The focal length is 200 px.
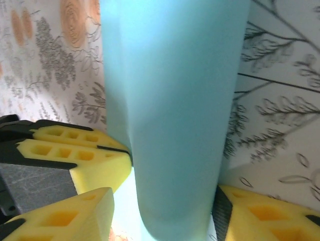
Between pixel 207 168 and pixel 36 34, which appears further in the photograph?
pixel 36 34

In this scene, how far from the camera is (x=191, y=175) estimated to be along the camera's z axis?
0.084 metres

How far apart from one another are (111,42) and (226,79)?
7.7 cm

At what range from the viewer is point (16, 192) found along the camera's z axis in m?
0.096

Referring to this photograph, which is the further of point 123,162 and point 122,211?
point 122,211

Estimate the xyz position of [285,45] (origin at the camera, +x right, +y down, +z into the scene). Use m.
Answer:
(0.039, -0.023, 0.061)

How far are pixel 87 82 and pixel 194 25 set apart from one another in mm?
112

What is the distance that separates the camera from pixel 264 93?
0.225 feet

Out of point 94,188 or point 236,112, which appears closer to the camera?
point 236,112

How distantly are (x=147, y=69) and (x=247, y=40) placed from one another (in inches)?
1.50

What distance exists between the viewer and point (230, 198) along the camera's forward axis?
0.076 meters

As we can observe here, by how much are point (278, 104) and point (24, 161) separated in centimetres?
11.4

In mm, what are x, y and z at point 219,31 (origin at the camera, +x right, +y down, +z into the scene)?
(18, -28, 62)

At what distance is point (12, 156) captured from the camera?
0.319 ft

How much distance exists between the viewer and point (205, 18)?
2.38 inches

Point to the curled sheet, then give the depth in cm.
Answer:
[175,100], 7.4 cm

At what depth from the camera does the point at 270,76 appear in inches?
2.60

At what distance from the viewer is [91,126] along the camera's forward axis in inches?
6.53
